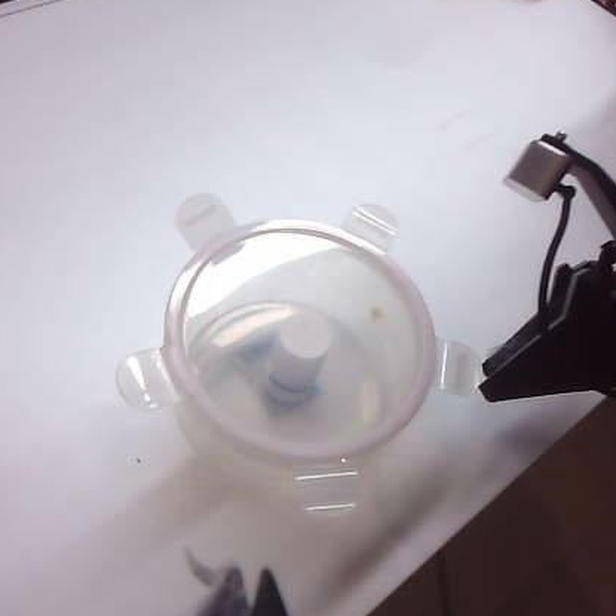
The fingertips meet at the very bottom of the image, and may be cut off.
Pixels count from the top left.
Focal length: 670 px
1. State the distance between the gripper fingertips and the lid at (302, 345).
Roughly 28.8 centimeters
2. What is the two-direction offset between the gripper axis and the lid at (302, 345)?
Left by 0.2 centimeters, down by 11.6 centimeters
